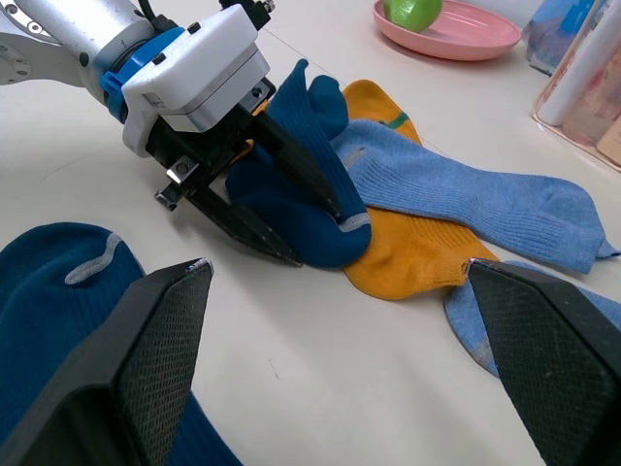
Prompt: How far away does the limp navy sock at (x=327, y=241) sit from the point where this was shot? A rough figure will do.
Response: 9 inches

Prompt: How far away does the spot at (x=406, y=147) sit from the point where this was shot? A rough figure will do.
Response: 12 inches

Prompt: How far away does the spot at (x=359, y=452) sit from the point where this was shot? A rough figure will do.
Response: 6 inches

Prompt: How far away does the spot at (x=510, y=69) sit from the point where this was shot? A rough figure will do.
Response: 18 inches

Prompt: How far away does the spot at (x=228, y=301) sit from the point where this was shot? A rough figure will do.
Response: 8 inches

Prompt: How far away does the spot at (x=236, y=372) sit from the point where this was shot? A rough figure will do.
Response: 7 inches

